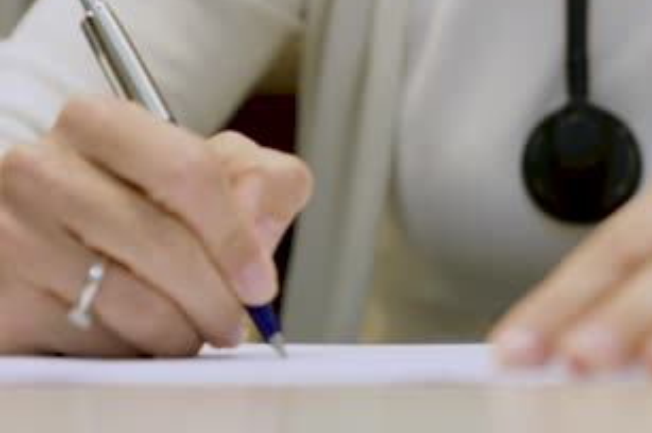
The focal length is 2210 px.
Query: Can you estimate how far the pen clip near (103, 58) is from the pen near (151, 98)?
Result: 0.020 metres.
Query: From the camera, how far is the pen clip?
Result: 0.676 metres.
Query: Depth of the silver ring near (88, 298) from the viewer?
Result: 0.652 metres.
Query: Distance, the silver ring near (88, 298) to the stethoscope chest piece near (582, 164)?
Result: 0.255 metres.
